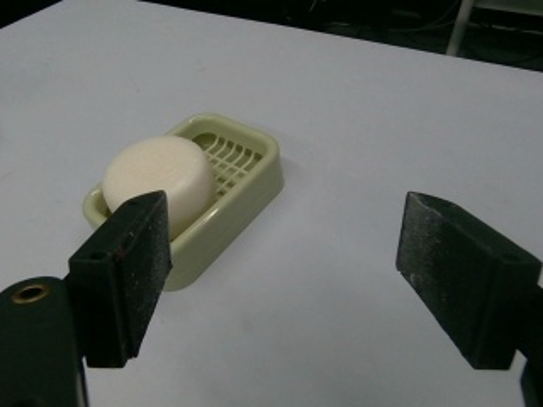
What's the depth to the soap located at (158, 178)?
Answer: 20.8cm.
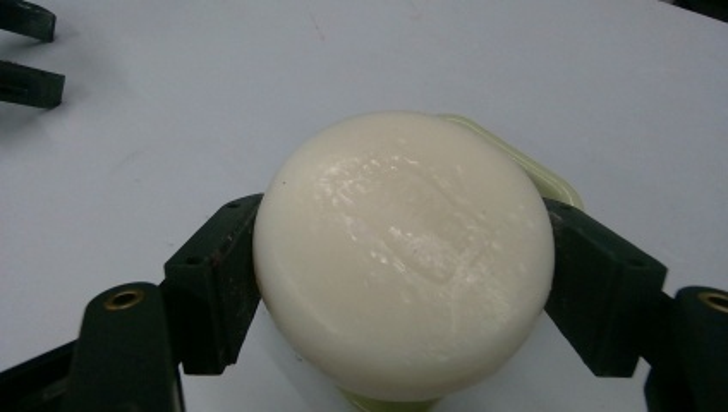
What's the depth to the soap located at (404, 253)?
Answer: 7.3cm.
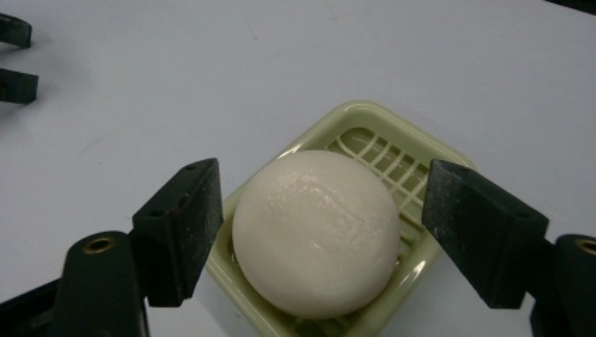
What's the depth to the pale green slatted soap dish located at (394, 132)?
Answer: 16.3cm.
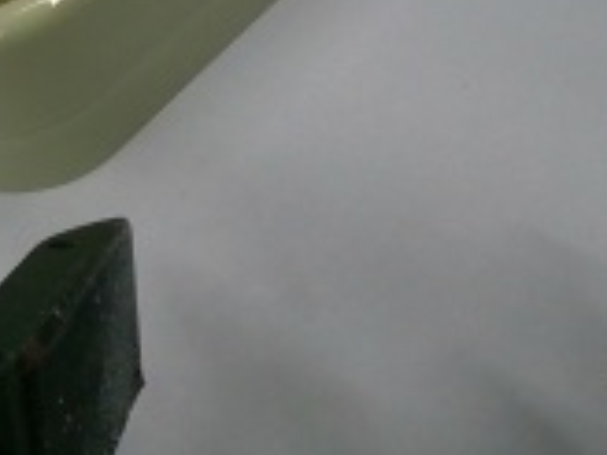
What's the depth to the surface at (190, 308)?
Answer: 12.9cm.
